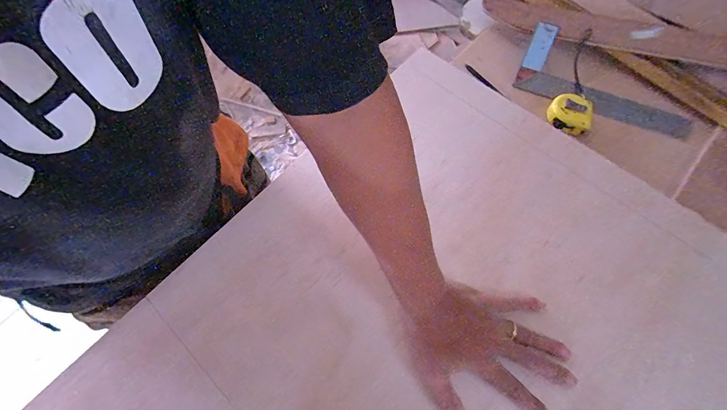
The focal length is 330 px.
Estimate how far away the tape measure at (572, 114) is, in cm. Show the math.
Edges: (545, 113), (593, 113)
Actual size ≈ 8.3 cm
Apparent size = 593 - 545 = 48 px
Depth = focal length × actual size / apparent size = 330 × 8.3 / 48 = 57.1 cm
